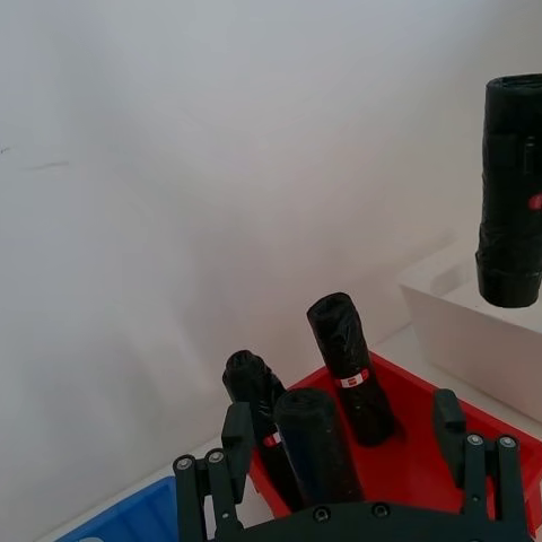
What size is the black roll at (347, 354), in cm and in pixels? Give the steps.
True size: about 15.8 cm
Edges: (325, 297), (381, 442)
Size in the image = sqrt((381 - 325)^2 + (442 - 297)^2) = 155 px
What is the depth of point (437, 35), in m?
0.60
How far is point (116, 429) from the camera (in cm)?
48.2
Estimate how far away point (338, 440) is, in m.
0.29
